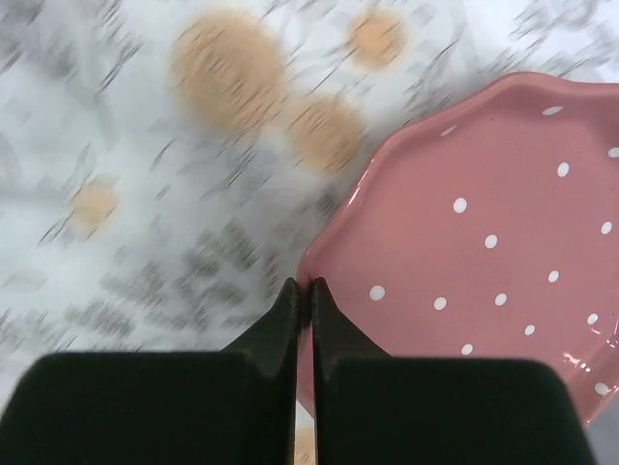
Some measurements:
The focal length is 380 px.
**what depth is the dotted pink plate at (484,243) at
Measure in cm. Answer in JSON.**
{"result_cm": 17}

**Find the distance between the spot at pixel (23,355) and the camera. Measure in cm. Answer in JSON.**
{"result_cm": 15}

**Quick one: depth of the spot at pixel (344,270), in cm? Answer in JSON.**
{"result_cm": 16}

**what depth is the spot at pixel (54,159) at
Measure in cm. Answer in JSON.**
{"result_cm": 13}

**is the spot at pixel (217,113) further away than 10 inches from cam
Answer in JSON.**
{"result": false}

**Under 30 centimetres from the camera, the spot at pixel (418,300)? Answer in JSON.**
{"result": true}

